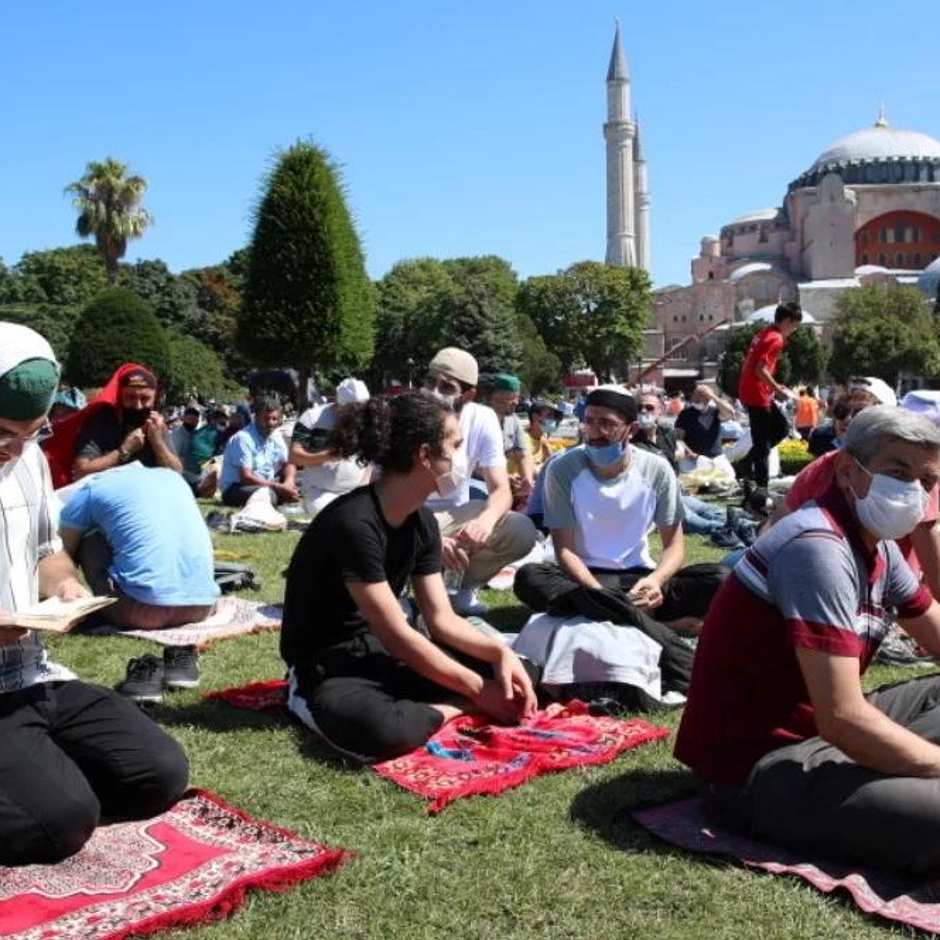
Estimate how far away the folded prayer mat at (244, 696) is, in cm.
521.5
